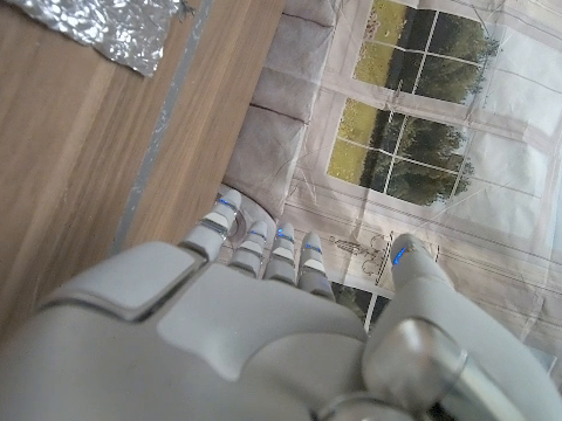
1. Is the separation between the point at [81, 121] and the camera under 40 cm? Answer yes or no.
Yes
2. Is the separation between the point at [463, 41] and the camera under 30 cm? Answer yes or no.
No
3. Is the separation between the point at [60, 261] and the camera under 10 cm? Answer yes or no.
No
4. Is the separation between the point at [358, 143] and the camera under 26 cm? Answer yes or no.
No
